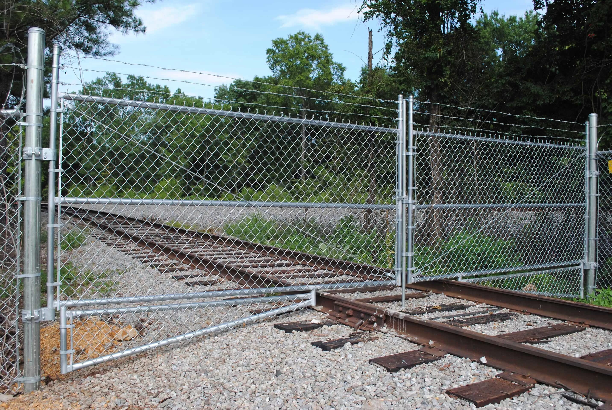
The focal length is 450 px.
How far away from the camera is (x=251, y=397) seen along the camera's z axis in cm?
306

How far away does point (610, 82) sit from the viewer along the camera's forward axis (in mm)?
10812

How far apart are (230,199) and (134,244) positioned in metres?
6.69

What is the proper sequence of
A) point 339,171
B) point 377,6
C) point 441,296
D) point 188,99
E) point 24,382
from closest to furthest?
point 24,382 < point 441,296 < point 339,171 < point 377,6 < point 188,99

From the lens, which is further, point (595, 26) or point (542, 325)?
point (595, 26)

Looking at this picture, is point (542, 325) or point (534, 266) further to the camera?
point (534, 266)

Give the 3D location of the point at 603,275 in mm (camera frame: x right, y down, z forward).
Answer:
(5393, 1275, 8156)

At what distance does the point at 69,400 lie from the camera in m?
3.10

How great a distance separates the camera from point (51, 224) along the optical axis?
11.0ft

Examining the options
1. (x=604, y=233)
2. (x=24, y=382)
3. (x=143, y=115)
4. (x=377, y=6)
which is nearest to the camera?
(x=24, y=382)

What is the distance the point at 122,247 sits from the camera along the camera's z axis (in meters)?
11.4

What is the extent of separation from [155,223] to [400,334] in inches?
498

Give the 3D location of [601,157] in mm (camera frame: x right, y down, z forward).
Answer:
(4681, -752, 7125)

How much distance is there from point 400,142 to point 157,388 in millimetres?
3495

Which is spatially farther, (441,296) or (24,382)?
(441,296)

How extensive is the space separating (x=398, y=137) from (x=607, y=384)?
307cm

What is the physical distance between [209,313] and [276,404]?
2.51 metres

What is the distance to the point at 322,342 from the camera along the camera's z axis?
4.05 m

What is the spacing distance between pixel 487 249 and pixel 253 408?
21.2 feet

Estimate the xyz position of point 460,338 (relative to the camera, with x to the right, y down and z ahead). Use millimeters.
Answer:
(1294, 1117, 3783)

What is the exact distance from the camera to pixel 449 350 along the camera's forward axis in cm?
380

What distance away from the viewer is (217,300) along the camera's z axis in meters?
6.04

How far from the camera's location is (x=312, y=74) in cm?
4706
